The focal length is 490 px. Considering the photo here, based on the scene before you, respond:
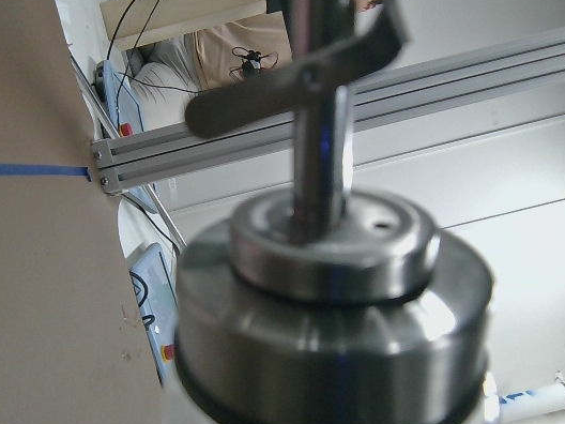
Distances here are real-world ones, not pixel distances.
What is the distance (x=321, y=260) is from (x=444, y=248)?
0.061 meters

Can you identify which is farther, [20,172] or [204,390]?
[20,172]

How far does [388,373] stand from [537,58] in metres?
0.565

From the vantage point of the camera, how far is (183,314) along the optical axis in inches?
6.38

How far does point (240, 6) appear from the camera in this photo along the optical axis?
123.0cm

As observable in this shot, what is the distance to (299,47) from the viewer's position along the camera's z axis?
0.151 meters

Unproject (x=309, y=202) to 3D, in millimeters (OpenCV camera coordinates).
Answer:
(9, -3, 164)

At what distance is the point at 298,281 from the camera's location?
0.486 feet

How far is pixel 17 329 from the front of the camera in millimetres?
364

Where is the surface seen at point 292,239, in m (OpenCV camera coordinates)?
(0.003, 0.009, 0.157)

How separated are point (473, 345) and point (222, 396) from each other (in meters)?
0.082

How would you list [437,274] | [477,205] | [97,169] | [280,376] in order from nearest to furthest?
1. [280,376]
2. [437,274]
3. [97,169]
4. [477,205]

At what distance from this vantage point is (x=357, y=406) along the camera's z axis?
139 millimetres

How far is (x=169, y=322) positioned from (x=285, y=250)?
0.917 metres

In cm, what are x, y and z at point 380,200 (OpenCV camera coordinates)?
(3.7, -0.4, 18.7)

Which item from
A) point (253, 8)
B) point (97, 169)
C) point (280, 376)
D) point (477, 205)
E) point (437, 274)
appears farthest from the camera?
point (477, 205)

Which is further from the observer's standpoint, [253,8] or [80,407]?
[253,8]

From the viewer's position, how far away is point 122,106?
1.067m

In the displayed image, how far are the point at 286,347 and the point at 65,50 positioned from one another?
1.924 ft

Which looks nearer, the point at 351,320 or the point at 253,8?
the point at 351,320

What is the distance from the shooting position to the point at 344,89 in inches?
6.06

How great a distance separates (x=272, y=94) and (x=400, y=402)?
0.318ft

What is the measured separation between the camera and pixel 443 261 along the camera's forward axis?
17.7cm
